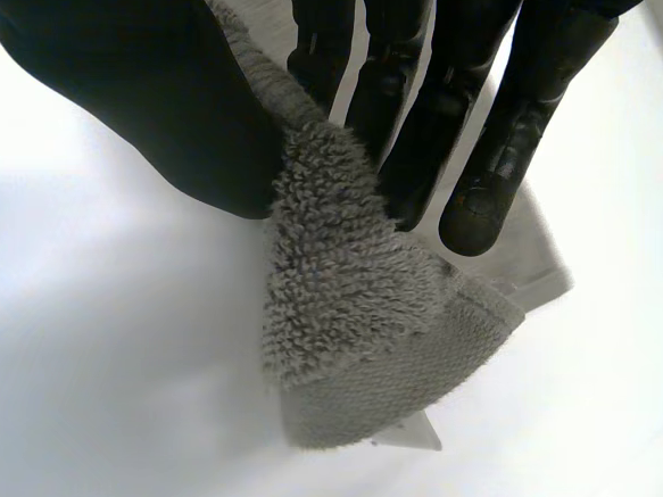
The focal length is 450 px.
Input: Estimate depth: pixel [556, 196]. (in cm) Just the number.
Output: 40.7
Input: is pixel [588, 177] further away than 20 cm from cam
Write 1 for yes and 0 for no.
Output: 1
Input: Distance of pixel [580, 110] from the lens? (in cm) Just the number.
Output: 44.0
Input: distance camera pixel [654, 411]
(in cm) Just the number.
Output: 41.3
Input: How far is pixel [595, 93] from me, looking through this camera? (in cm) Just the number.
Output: 46.0
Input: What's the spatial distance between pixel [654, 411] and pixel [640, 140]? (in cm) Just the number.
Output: 28.0
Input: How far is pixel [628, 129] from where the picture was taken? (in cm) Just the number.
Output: 47.5
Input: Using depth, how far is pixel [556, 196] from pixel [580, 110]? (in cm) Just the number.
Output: 10.4
